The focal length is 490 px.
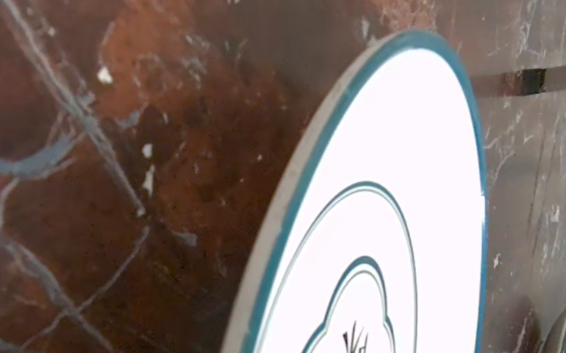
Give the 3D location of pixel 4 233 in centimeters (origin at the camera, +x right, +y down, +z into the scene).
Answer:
(-4.5, 0.8, 7.4)

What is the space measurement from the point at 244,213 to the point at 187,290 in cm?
2.5

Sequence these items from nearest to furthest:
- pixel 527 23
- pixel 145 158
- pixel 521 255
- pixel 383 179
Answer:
pixel 145 158 < pixel 383 179 < pixel 527 23 < pixel 521 255

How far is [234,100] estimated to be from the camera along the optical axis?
12.2 centimetres

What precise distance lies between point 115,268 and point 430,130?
4.28 inches

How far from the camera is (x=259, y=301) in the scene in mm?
81

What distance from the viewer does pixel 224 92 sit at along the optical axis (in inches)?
4.66

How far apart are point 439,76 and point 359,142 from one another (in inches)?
1.33

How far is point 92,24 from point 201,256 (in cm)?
5.0

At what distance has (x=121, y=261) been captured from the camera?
9.3 centimetres

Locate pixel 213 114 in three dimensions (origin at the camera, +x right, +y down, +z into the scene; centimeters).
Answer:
(-1.7, -1.3, 11.5)

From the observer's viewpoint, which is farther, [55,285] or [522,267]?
[522,267]

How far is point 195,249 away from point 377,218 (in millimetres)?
68

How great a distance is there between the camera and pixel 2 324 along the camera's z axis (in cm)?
7.2

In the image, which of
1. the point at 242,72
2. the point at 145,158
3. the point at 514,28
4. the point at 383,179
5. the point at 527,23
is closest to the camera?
the point at 145,158

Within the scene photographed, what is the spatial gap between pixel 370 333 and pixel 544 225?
1.247ft

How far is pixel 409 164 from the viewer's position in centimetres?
16.3

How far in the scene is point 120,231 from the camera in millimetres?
92

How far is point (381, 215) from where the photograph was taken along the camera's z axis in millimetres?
160

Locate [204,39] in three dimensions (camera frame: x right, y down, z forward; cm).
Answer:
(-1.8, -2.7, 11.3)

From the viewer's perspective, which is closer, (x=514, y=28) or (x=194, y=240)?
(x=194, y=240)

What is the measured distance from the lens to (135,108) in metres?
0.096

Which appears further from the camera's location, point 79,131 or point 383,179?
point 383,179
